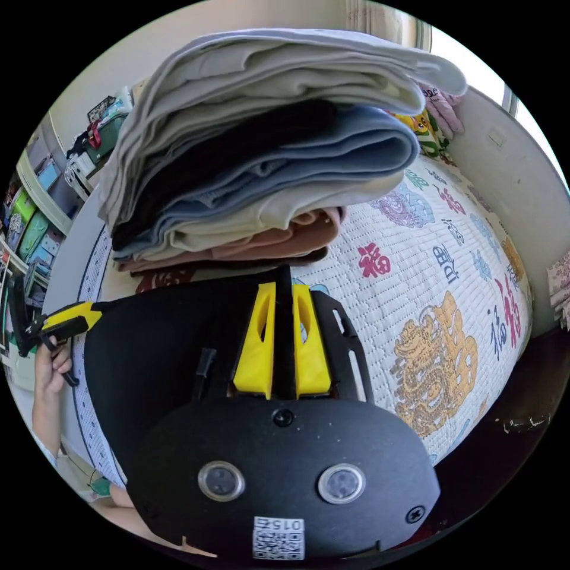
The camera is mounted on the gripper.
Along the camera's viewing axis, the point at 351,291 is 6 inches out.
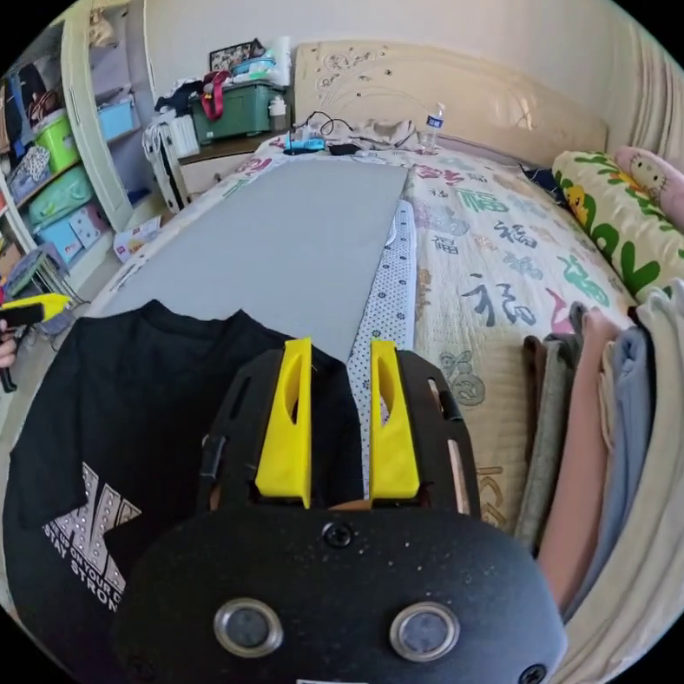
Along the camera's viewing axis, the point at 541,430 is 7 inches out.
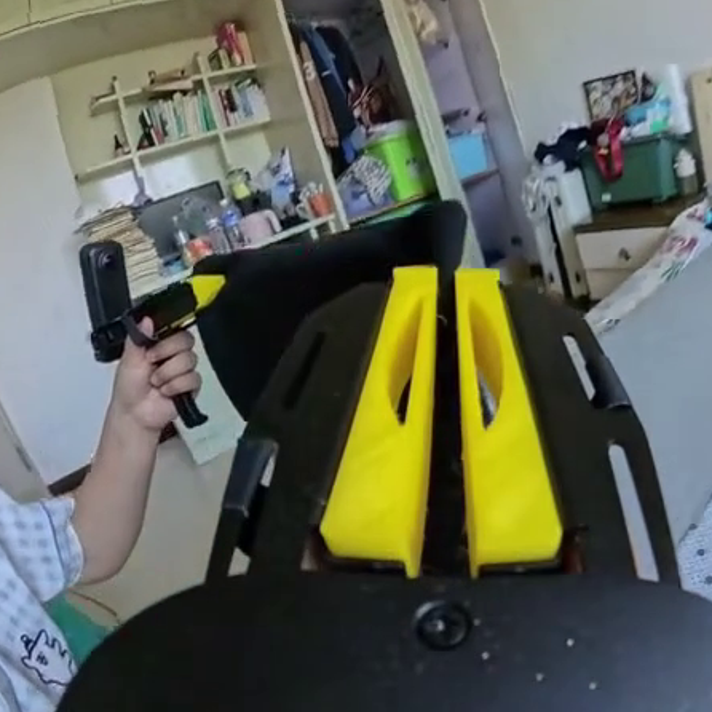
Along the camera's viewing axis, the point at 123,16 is 78 inches out.
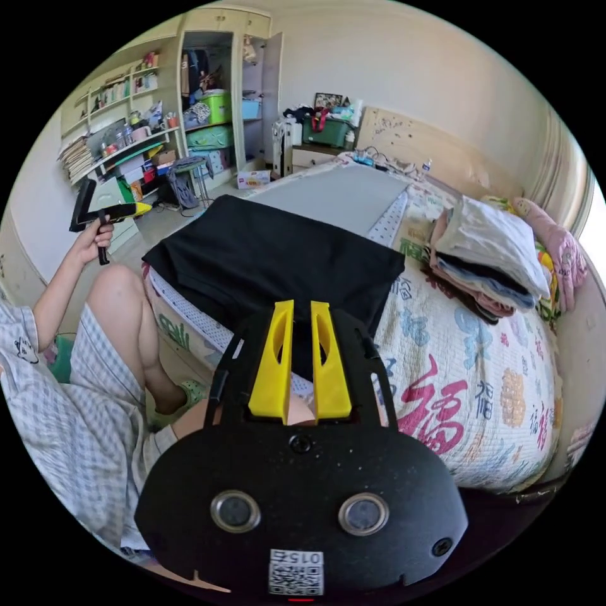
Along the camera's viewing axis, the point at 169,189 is 60 inches out.
